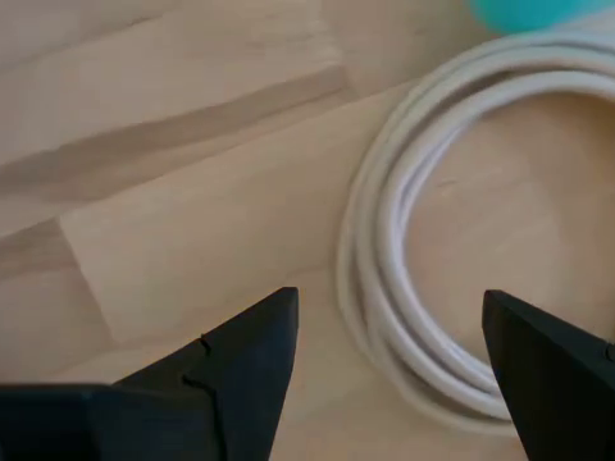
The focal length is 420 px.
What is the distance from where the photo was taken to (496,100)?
0.144m

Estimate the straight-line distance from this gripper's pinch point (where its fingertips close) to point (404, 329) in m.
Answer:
0.047

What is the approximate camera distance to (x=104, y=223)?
14.3 cm

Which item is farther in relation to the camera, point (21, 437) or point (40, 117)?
point (40, 117)

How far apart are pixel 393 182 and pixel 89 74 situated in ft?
0.347

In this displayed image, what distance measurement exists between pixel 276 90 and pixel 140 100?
0.044 m

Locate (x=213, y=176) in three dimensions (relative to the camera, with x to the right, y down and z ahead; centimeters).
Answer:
(-3.1, -1.8, 14.4)

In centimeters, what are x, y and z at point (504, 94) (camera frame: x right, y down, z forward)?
(7.1, -5.0, 14.3)

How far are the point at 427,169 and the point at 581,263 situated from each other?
0.073 meters

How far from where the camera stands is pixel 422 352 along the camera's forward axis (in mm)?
150

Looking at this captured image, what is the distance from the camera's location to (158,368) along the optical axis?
0.221 ft

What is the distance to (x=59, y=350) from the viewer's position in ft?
0.476

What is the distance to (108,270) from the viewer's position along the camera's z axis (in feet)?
0.473

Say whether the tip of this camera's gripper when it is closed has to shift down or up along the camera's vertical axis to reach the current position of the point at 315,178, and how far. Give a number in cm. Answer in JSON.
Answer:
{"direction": "up", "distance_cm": 3.8}

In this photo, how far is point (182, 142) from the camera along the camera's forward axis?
0.143m

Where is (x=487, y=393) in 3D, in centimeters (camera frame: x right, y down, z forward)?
(6.9, 6.3, 15.2)

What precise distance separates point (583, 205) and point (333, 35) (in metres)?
0.114

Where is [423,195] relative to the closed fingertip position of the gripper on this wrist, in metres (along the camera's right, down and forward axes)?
(0.020, -0.033, 0.039)

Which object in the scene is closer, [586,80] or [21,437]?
[21,437]

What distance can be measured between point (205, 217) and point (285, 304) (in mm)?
62

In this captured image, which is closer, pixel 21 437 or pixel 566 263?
pixel 21 437

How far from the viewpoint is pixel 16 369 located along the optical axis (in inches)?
5.71

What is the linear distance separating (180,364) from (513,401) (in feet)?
0.225

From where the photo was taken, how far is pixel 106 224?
5.64 inches

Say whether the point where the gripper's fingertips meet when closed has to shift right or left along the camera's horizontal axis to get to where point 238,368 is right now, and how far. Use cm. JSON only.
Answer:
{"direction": "left", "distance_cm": 3.3}
